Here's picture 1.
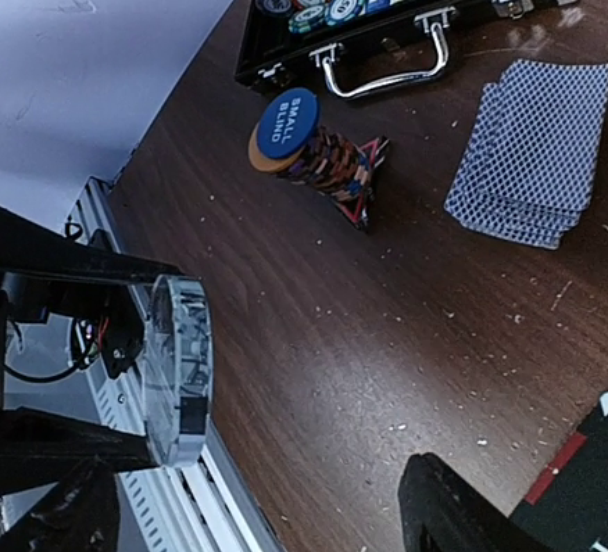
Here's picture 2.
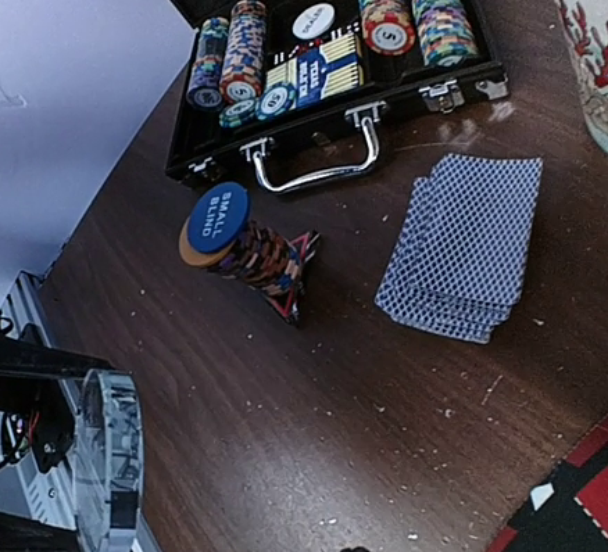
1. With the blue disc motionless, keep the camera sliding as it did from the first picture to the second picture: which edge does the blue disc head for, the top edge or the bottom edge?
the bottom edge
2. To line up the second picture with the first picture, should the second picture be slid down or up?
up
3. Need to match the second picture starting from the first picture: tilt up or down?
up
